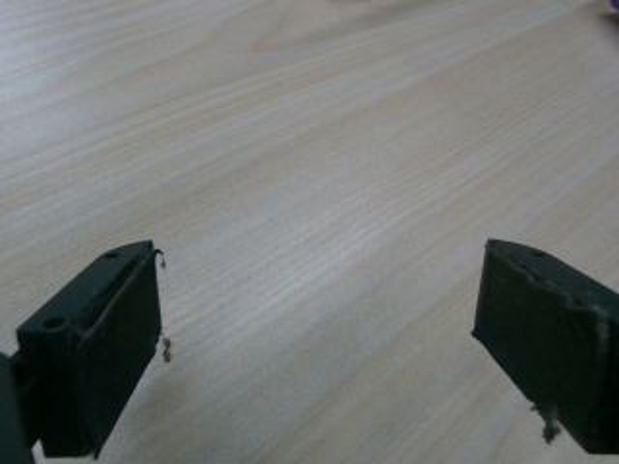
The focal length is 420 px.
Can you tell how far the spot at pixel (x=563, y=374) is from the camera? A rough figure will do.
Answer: About 7 centimeters
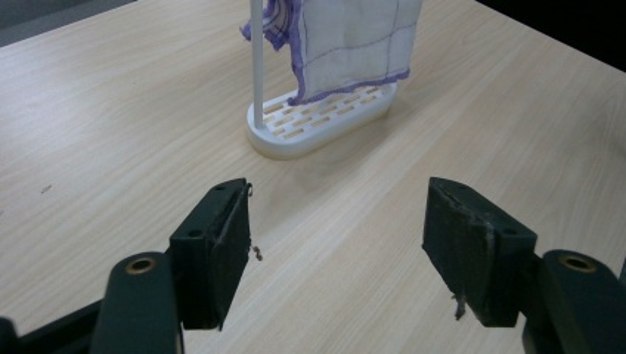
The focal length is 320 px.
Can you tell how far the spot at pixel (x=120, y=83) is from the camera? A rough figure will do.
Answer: About 33 centimeters
